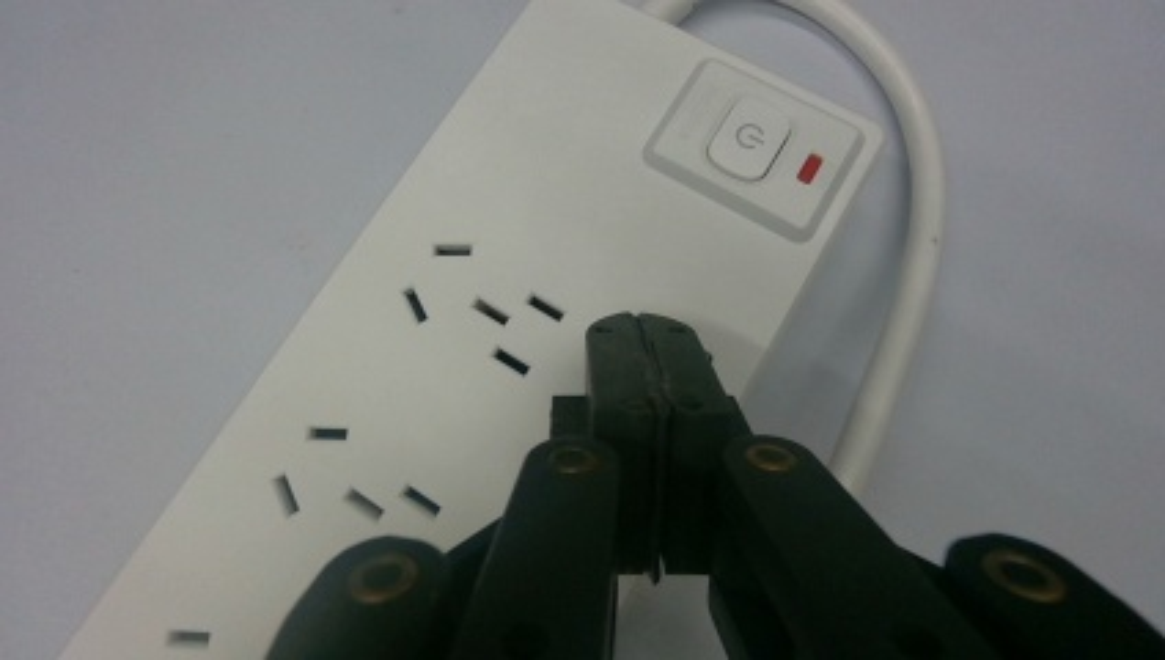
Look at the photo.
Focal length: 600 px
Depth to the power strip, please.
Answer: 12.3 cm.
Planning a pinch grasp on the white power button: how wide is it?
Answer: 1.2 cm.
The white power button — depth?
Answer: 12.1 cm.
